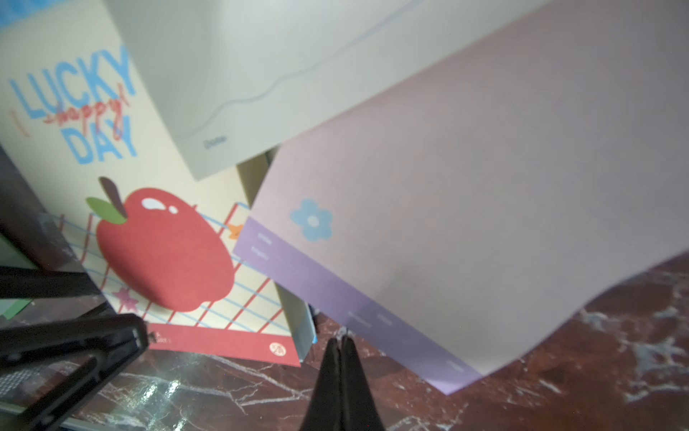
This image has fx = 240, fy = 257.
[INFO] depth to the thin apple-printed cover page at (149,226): 91 mm
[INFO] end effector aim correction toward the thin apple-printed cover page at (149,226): 72 mm left; 42 mm up
